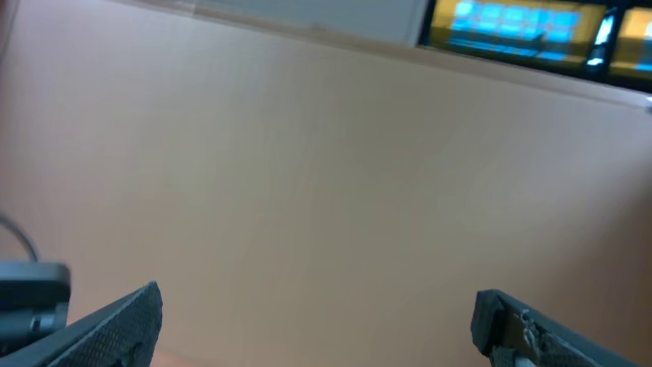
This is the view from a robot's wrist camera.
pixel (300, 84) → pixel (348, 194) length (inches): 10.3
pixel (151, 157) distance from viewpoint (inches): 29.5
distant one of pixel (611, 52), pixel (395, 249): pixel (611, 52)
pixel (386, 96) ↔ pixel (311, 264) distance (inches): 15.0
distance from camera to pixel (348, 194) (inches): 26.8
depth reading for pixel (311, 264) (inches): 26.8
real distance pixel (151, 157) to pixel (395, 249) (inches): 22.7
